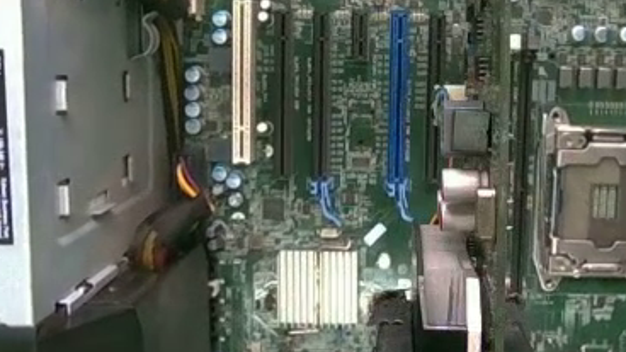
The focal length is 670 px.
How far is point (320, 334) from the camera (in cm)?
37.2
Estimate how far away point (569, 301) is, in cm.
37.7
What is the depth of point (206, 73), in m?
0.356
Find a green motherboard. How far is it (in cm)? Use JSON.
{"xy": [616, 21], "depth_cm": 36.3}
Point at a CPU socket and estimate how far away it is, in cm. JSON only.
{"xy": [604, 176], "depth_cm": 36.8}
